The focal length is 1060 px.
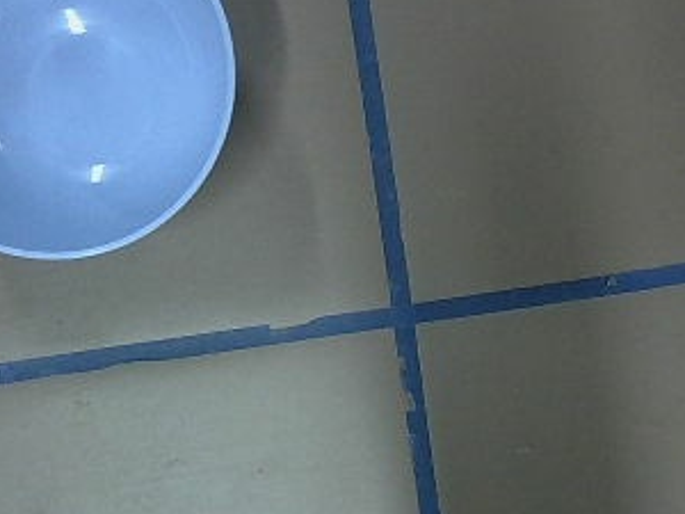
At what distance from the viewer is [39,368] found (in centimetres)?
51.3

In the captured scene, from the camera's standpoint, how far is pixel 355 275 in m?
0.512

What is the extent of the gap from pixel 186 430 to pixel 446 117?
196 millimetres

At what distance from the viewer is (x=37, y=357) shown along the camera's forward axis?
0.513 meters

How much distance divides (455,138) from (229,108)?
0.112 meters

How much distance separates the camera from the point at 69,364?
1.684ft

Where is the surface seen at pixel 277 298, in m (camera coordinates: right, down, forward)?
(-0.031, 0.020, 0.512)

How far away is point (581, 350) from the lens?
0.511 metres

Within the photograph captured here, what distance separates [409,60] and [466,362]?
14.6 centimetres

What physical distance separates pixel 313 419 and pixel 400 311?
67 mm

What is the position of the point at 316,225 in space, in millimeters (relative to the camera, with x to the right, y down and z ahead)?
(-12, -15, 512)

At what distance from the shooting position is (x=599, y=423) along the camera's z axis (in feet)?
1.675

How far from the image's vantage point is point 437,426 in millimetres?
511

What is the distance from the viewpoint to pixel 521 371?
20.11 inches

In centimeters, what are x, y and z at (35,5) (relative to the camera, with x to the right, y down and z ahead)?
(-14.0, -11.4, 50.2)

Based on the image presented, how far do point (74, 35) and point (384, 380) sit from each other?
0.713 feet

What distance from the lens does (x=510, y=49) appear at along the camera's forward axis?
511 mm
